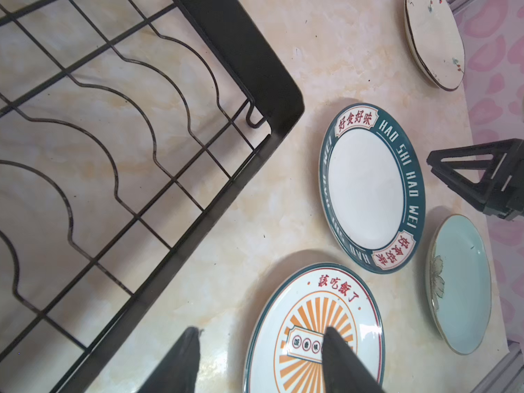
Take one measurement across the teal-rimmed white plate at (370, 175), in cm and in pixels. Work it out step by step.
Physical size ≈ 19.8 cm
Opposite edges: (356, 104), (387, 272)
Apparent size = √((387 - 356)² + (272 - 104)²) = 171 px
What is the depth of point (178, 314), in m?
0.187
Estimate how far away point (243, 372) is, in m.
0.207
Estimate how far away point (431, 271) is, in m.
0.344
